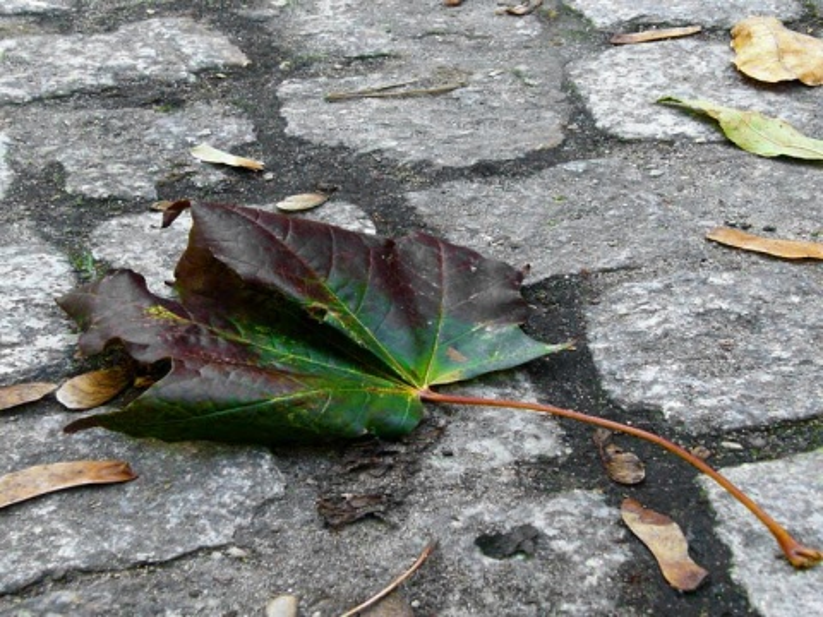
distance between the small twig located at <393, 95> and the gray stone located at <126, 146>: 11.6 cm
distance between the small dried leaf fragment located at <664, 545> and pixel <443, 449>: 7.2 cm
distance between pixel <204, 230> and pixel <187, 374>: 4.7 cm
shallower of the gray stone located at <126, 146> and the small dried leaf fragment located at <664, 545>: the small dried leaf fragment
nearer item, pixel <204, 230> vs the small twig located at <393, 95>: pixel <204, 230>
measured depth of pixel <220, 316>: 52.1 cm
